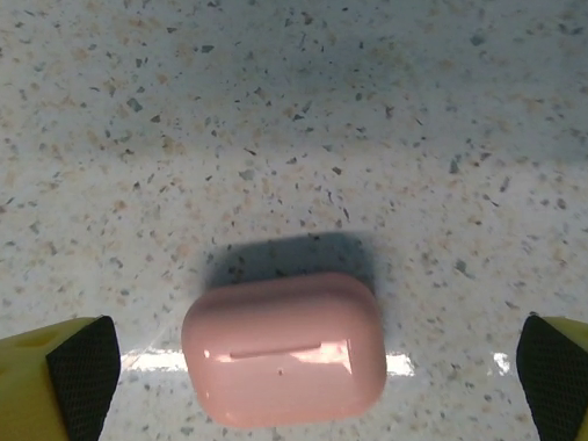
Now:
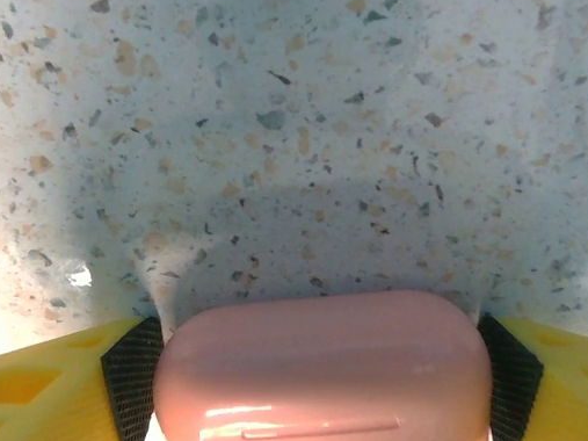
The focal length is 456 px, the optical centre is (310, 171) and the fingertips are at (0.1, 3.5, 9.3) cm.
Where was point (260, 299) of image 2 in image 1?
[245, 281]
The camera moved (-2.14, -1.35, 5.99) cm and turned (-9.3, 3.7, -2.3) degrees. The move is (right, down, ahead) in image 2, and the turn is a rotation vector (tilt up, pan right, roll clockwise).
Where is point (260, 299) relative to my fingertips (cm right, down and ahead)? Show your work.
Same point in image 1: (245, 281)
Lens distortion: small
Without the rotation = (245, 281) rotated by (9.3, -3.7, 2.3) degrees = (214, 203)
Shift in y = 203 − 299 = -96 px
Pixels from centre = 203 − 171 = 32 px
Depth = (focal length × move down − pixels from centre × move ahead) ÷ shift = (456 × (-1.35) − 32 × 5.99) ÷ (-96) = (-615.6 − 191.68) ÷ (-96) = -807.28 ÷ (-96) = 8.4 cm
Right of the camera = (x − centre x) × depth ÷ focal length = (260 − 310) × 8.4 ÷ 456 = -0.9 cm
Down from the camera = (y − centre y) × depth ÷ focal length = (299 − 171) × 8.4 ÷ 456 = 2.4 cm
From the fingertips = (right, down, depth) − fingertips = (-0.9, 2.4, 8.4) − (0.1, 3.5, 9.3) = (-1.0, -1.1, -0.9) cm
Between the fingers? maybe
